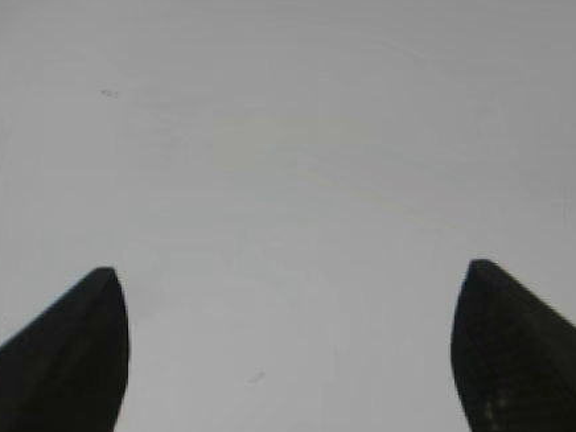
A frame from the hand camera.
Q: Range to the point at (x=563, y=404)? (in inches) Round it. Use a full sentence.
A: The picture puts the point at (x=563, y=404) at a depth of 3 inches.
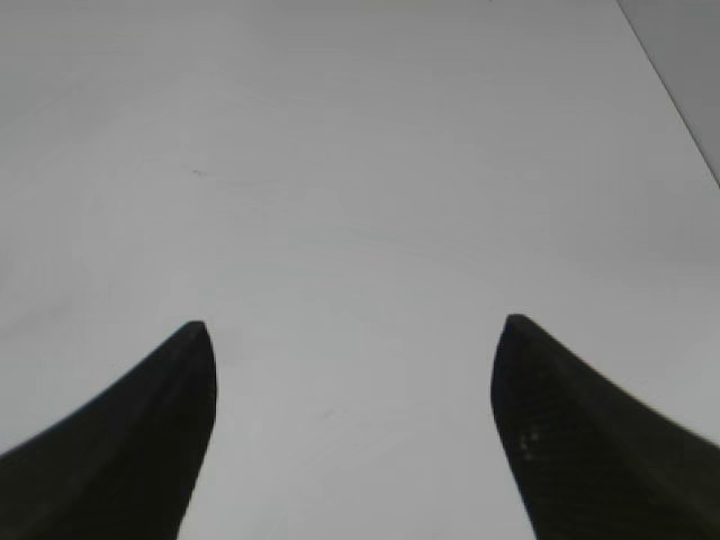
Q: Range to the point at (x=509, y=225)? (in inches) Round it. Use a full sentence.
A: The picture puts the point at (x=509, y=225) at a depth of 16 inches.
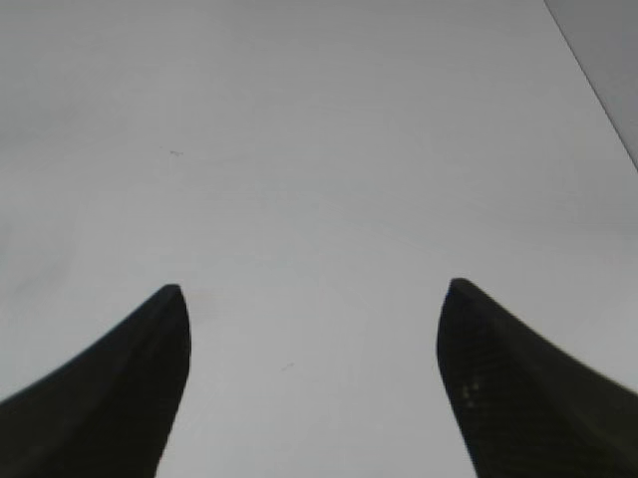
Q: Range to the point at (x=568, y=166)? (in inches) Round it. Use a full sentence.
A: The picture puts the point at (x=568, y=166) at a depth of 17 inches.
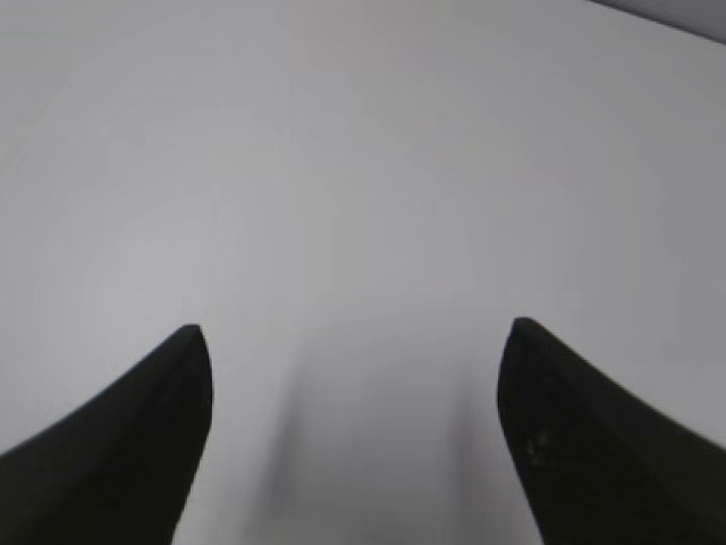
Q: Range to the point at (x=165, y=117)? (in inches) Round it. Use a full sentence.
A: The picture puts the point at (x=165, y=117) at a depth of 9 inches.
